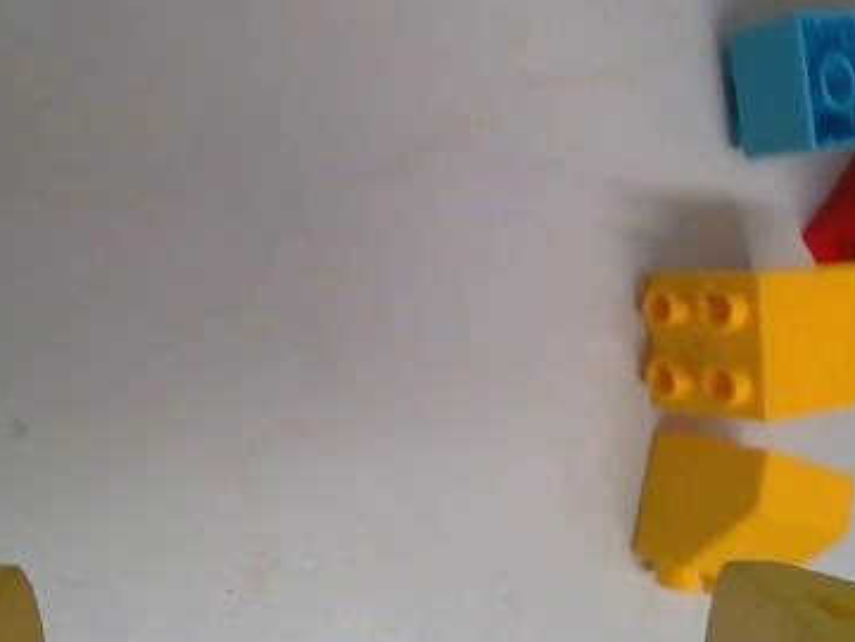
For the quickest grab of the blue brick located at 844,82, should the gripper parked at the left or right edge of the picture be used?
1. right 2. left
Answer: 1.
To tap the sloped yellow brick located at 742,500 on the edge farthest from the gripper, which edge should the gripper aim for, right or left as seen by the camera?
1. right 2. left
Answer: 1.
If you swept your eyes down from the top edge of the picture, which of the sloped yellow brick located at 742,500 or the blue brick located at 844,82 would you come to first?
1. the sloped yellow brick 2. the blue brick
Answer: 2.
